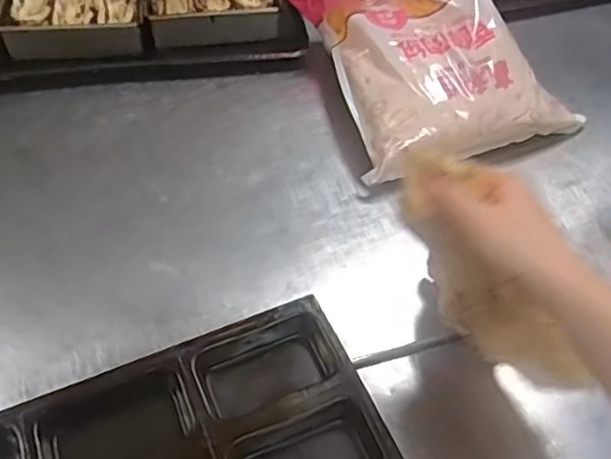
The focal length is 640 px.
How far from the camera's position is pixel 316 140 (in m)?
0.825

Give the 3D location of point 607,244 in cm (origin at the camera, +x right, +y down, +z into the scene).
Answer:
(34.8, 1.6, 75.4)

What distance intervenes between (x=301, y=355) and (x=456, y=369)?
0.550 feet

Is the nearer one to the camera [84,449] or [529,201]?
[529,201]

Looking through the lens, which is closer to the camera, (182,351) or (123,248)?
(182,351)

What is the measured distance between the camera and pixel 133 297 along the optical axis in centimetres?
68.1

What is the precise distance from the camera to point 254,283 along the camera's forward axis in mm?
703

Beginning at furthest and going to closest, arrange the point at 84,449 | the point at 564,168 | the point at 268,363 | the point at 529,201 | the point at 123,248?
the point at 564,168 > the point at 123,248 > the point at 268,363 > the point at 84,449 > the point at 529,201

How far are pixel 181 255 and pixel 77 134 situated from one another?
0.247m

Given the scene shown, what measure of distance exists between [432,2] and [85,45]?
1.589 ft

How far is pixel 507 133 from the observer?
2.589ft

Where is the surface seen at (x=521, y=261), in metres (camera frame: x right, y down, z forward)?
(0.140, 0.019, 0.425)

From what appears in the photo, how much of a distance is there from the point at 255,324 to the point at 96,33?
529 millimetres

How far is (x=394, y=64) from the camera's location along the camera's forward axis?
0.779 meters

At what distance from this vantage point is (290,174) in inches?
31.31

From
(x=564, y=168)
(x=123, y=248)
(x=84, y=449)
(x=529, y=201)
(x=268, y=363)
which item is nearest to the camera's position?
(x=529, y=201)

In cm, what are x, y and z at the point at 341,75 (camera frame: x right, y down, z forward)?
(4.7, -20.4, 83.2)

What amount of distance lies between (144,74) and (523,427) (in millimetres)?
646

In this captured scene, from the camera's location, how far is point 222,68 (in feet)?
2.997

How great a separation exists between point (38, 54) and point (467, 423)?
2.364 ft

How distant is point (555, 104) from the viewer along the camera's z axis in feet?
2.705

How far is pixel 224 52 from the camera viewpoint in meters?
0.917

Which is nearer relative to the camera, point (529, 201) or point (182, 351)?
point (529, 201)
